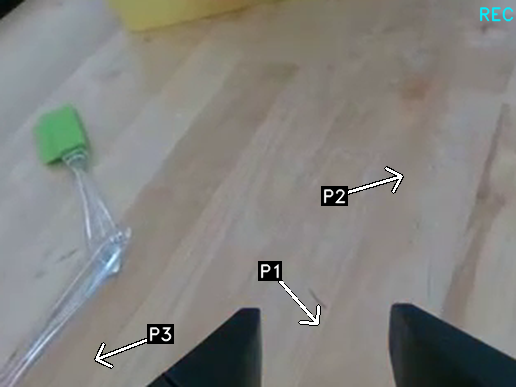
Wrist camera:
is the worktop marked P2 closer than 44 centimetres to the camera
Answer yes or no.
yes
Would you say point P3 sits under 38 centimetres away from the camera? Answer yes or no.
yes
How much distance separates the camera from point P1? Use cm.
24.4
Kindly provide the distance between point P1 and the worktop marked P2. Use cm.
10.0
